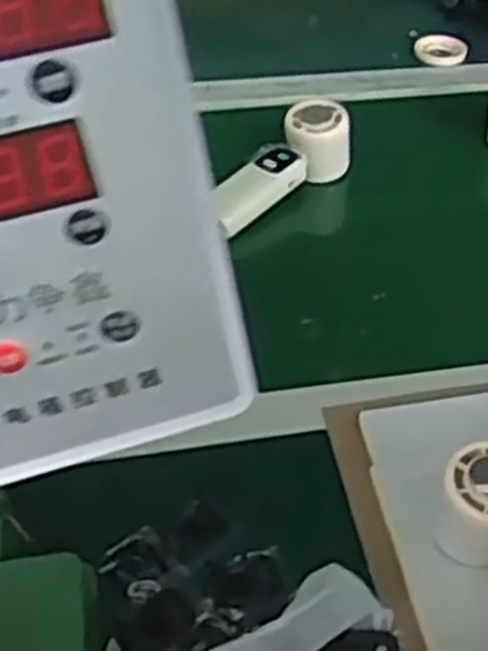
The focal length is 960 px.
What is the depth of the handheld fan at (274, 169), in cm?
84.3
